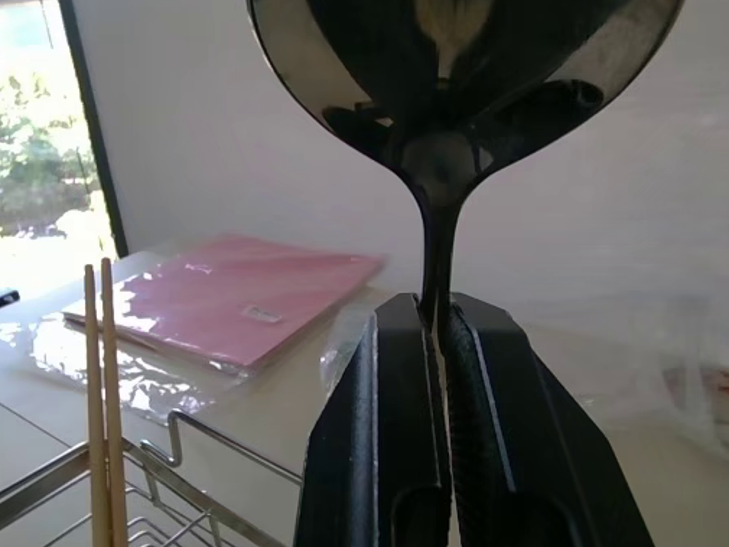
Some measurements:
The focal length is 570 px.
Based on this photo, what's the distance between the point at [347, 285] and the metal spoon seen at [465, 31]? I need it in cm. A rough figure will do.
65 centimetres.
Report the depth value at the point at [347, 285]. I need it in cm. A rough figure will do.
73 centimetres.
How much distance lies between the point at [638, 383] and the point at [354, 121], point to point? I need it in cm. A rough figure will do.
48 centimetres.
